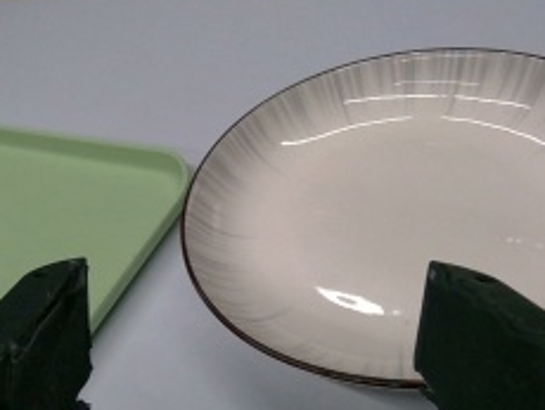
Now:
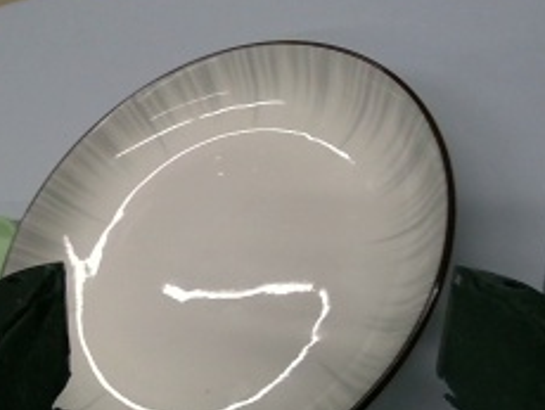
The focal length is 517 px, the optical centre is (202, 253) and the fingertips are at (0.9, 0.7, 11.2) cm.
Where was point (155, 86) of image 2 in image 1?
[358, 66]
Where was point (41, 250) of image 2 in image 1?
[223, 180]
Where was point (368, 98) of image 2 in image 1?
out of view
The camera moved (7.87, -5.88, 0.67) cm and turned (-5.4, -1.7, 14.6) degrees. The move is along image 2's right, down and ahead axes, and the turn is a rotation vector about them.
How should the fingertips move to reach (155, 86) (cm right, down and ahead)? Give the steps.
In image 1: (358, 66)
Lens distortion: small
Without the rotation = (358, 66) rotated by (5.4, 1.7, -14.6) degrees = (320, -30)
Disparity in x = 320 − 155 = 165 px
Pixels from centre = 320 − 202 = 118 px
Depth = (focal length × move right − pixels from centre × move ahead) ÷ disparity = (517 × 7.87 − 118 × 0.67) ÷ 165 = (4068.79 − 79.06) ÷ 165 = 3989.73 ÷ 165 = 24.2 cm
Right of the camera = (x − centre x) × depth ÷ focal length = (155 − 202) × 24.2 ÷ 517 = -2.2 cm
Down from the camera = (y − centre y) × depth ÷ focal length = (86 − 253) × 24.2 ÷ 517 = -7.8 cm
Offset = (right, down, depth) − fingertips = (-2.2, -7.8, 24.2) − (0.9, 0.7, 11.2) = (-3.1, -8.5, 13.0) cm
Would closing now pinch that exact spot? no
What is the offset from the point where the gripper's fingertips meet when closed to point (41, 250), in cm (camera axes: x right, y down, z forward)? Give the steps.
In image 1: (223, 180)
Lens distortion: small
Without the rotation = (223, 180) rotated by (5.4, 1.7, -14.6) degrees = (213, 125)
Disparity in x = 213 − 41 = 172 px
Pixels from centre = 213 − 202 = 11 px
Depth = (focal length × move right − pixels from centre × move ahead) ÷ disparity = (517 × 7.87 − 11 × 0.67) ÷ 172 = (4068.79 − 7.37) ÷ 172 = 4061.42 ÷ 172 = 23.6 cm
Right of the camera = (x − centre x) × depth ÷ focal length = (41 − 202) × 23.6 ÷ 517 = -7.3 cm
Down from the camera = (y − centre y) × depth ÷ focal length = (250 − 253) × 23.6 ÷ 517 = -0.1 cm
Offset = (right, down, depth) − fingertips = (-7.3, -0.1, 23.6) − (0.9, 0.7, 11.2) = (-8.2, -0.8, 12.4) cm
Would closing now pinch that exact spot? no
